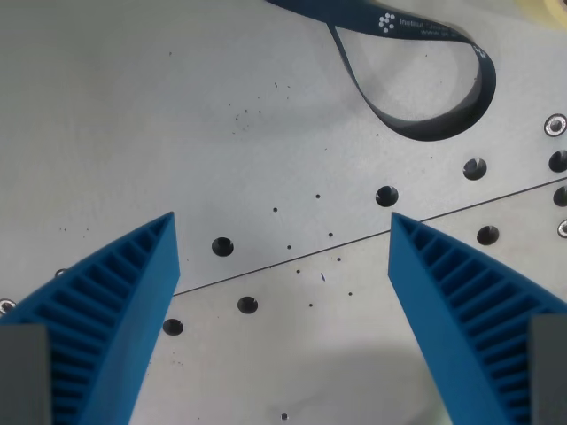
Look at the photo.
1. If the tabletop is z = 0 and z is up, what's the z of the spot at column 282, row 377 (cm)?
0.0 cm
